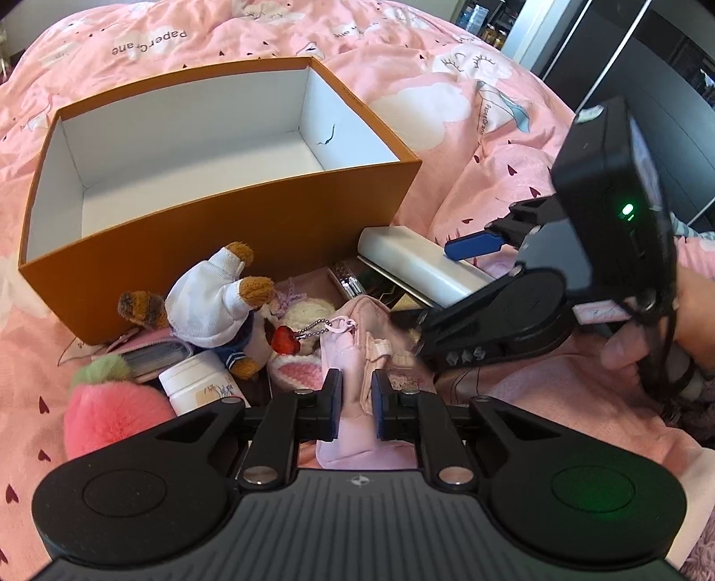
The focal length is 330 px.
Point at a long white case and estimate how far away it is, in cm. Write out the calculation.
Location: (416, 264)
Edges: (407, 291), (435, 243)
Size in the image = sqrt((435 - 407)^2 + (291 - 243)^2) = 56 px
Physical size: about 4.9 cm
Distance from the camera = focal length * physical size / size in the image = 330 * 4.9 / 56 = 28.9 cm
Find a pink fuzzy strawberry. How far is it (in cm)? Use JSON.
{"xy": [107, 416], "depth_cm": 13.8}
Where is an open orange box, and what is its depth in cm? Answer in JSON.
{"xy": [250, 233], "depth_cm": 22.0}
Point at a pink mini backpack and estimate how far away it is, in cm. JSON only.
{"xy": [358, 358], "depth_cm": 16.5}
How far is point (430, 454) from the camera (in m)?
0.067
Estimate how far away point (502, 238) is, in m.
0.230
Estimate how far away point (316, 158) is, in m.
0.389
